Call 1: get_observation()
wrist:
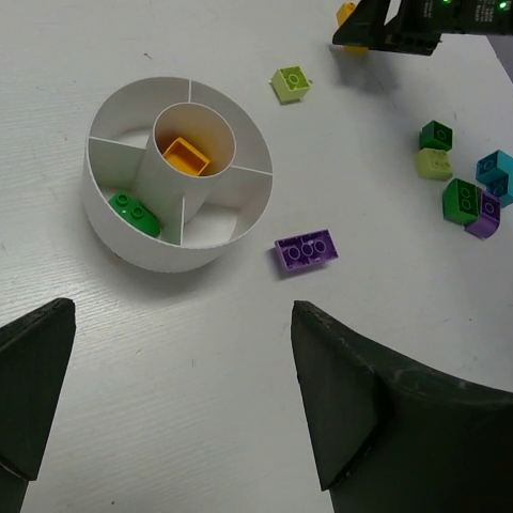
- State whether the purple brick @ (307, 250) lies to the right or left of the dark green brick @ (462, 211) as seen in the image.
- left
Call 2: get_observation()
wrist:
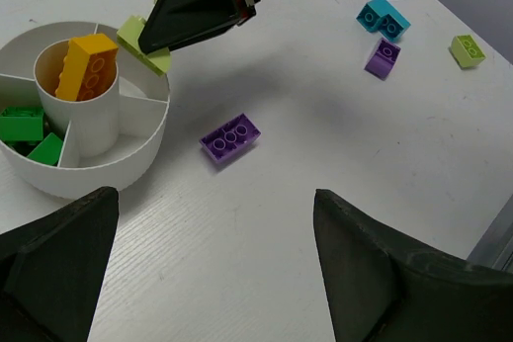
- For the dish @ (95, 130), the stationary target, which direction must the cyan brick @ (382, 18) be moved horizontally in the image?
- left
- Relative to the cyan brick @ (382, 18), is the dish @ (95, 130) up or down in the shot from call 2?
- down
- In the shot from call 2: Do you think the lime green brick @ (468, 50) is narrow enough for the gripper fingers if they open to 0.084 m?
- yes
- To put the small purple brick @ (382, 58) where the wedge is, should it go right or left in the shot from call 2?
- left
